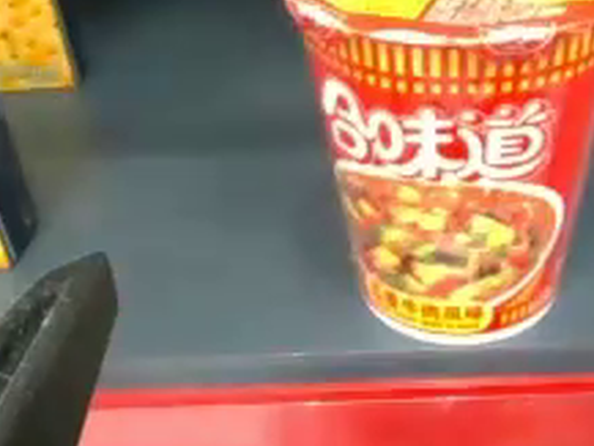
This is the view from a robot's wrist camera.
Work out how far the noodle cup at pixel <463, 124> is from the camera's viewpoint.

20 centimetres

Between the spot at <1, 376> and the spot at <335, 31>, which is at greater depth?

The spot at <335, 31>

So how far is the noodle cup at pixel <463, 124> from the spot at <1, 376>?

13 centimetres

